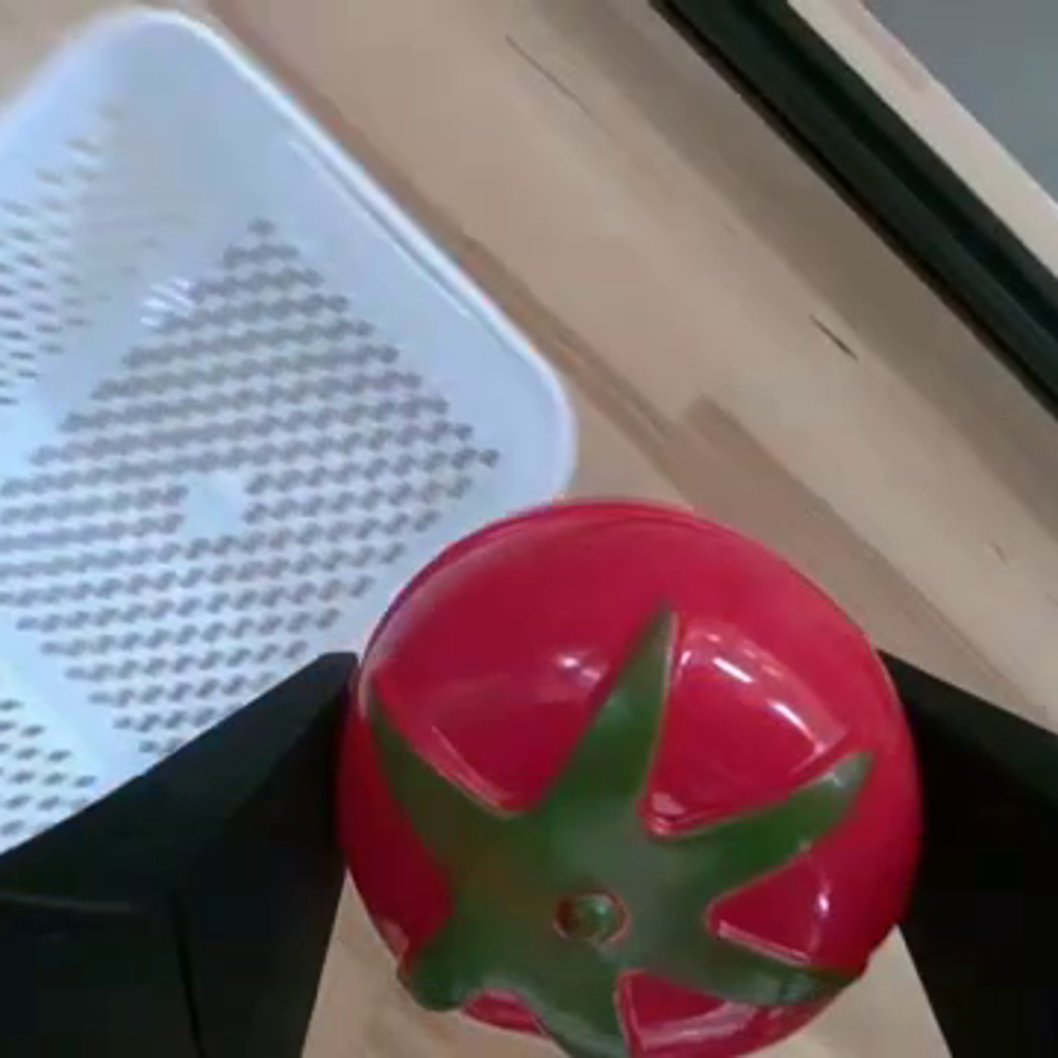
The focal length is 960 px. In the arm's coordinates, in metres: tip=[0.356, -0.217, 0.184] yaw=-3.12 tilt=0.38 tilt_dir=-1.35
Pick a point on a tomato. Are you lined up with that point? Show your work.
Tomato: pixel (627, 806)
Spot straight below the gripper: (616, 694)
Error right in the picture ≈ 0.000 m
Error up in the picture ≈ -0.004 m
Picture right, in the arm's axes = (cos(yaw), sin(yaw)) = (cos(-3.12), sin(-3.12)) = (-1.000, -0.022)
Picture up, in the arm's axes = (-sin(yaw), cos(yaw)) = (0.022, -1.000)
Move = error right · picture right + error up · picture up = 0.000 · (-1.000, -0.022) + (-0.004) · (0.022, -1.000) = (0.000, 0.004) m
Goal = tip + move = (0.356, -0.217) + (0.000, 0.004) = (0.356, -0.213) m
Distance to move = √(0.000² + 0.004²) = 0.004 m
Lined up (within 0.02 m)? 0.004 < 0.02, so yes
